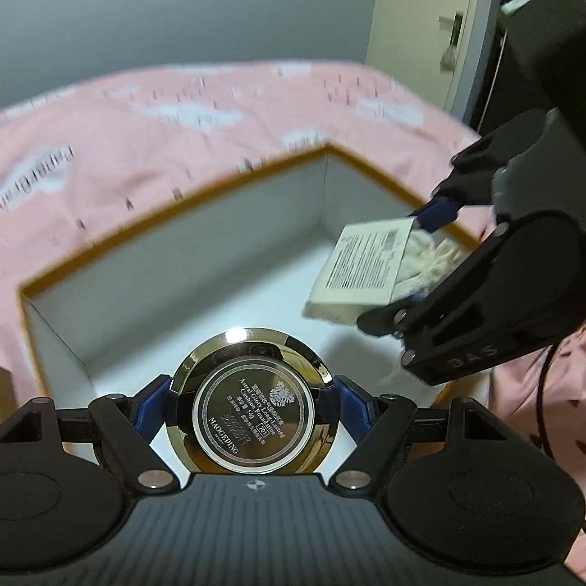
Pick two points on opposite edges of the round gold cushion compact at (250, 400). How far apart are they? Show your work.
Actual size ~ 6.1 cm
Opposite edges: (176, 399), (326, 402)
Size in pixels = sqrt((326 - 176)**2 + (402 - 399)**2) = 150 px
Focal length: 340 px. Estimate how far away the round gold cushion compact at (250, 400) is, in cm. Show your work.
Distance from the camera = focal length * actual size / size in pixels = 340 * 6.1 / 150 = 13.8 cm
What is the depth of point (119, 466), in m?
0.07
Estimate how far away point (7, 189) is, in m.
0.42
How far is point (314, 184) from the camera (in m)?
0.31
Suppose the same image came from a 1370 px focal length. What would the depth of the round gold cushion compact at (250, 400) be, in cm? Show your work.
Distance from the camera = focal length * actual size / size in pixels = 1370 * 6.1 / 150 = 55.7 cm
